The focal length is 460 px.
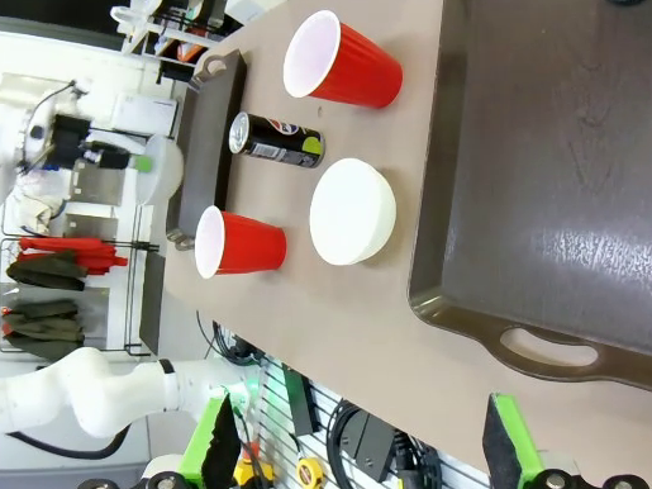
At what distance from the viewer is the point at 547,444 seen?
316 millimetres

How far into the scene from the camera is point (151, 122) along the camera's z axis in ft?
12.508

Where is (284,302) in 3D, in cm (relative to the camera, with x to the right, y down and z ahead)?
(-5.9, 8.1, 64.5)

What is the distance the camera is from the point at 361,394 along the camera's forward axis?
50.1cm

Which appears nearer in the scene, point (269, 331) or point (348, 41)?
point (348, 41)

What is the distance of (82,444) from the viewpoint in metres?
3.672

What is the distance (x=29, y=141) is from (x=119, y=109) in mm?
3485

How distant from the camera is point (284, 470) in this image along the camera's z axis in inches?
33.95

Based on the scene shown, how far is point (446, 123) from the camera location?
417mm

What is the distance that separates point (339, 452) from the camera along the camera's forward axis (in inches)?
28.20

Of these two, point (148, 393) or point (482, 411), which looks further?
point (148, 393)

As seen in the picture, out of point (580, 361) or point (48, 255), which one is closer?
point (580, 361)

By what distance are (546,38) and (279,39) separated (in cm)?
50.2

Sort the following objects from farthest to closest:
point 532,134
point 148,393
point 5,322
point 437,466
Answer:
point 5,322, point 148,393, point 437,466, point 532,134

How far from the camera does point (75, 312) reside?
3.763 m

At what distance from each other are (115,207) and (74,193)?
422 millimetres

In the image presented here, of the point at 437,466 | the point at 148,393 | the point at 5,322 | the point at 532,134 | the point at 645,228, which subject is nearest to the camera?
the point at 645,228

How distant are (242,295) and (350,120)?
34.8 centimetres

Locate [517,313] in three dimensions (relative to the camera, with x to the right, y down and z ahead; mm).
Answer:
(158, 56, 356)

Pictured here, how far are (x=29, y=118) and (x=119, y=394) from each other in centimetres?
53.4

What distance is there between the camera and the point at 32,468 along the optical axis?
3.447 metres

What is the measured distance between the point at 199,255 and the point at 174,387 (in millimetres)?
416

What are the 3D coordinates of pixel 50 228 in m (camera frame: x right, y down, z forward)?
(-2.475, -0.178, 3.621)
